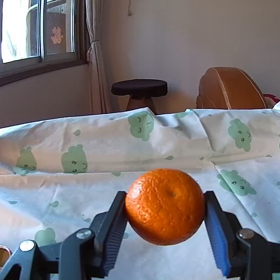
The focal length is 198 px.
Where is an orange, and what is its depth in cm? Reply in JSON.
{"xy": [164, 205], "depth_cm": 9.5}
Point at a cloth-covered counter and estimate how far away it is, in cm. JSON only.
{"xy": [106, 184], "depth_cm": 26.2}
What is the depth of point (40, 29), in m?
1.231
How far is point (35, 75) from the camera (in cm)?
124.1
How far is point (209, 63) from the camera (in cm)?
217.2
